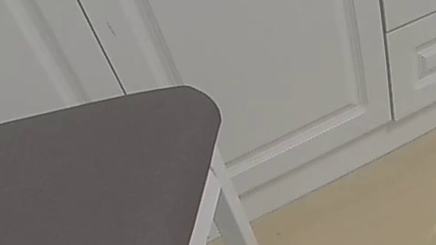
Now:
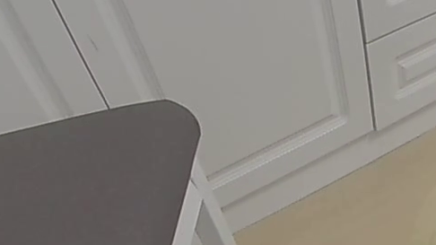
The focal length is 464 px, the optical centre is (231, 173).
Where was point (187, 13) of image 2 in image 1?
[206, 0]
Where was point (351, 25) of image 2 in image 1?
[371, 14]
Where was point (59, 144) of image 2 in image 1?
[77, 131]
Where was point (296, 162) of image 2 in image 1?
[313, 152]
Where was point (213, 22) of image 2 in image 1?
[233, 9]
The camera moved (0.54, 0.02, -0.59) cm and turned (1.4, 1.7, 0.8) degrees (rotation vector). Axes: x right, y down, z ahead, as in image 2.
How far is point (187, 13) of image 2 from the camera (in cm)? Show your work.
Same point in image 1: (206, 0)
Lens distortion: too large to triangulate
Depth: about 58.1 cm
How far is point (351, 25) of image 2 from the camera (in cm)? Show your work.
Same point in image 1: (371, 14)
Lens distortion: too large to triangulate
Depth: about 68.3 cm
